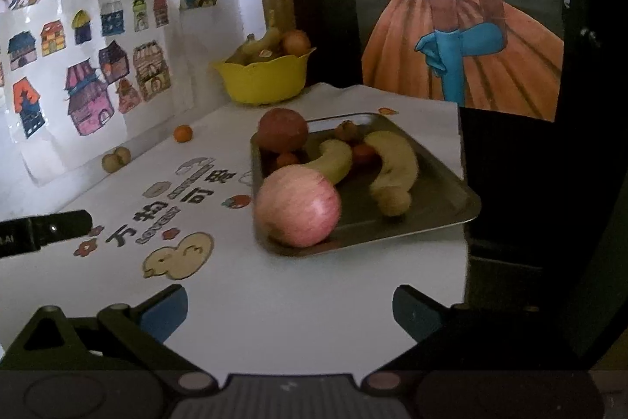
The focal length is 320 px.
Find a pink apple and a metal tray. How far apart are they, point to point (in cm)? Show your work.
Pink apple: pixel (298, 206), depth ~ 22.7 cm
Metal tray: pixel (456, 208), depth ~ 27.4 cm
Difference in the image plane ~ 15.0 cm
Depth difference = 27.4 - 22.7 = 4.7 cm
Straight-line distance = sqrt(difference in the image plane**2 + depth difference**2) = sqrt(15.0**2 + 4.7**2) = 15.7 cm
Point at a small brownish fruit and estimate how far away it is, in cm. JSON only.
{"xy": [394, 203], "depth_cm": 27.4}
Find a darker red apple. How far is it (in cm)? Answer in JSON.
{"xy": [283, 129], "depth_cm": 40.0}
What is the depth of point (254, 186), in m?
0.361
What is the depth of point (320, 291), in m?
0.231
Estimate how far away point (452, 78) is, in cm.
76.2
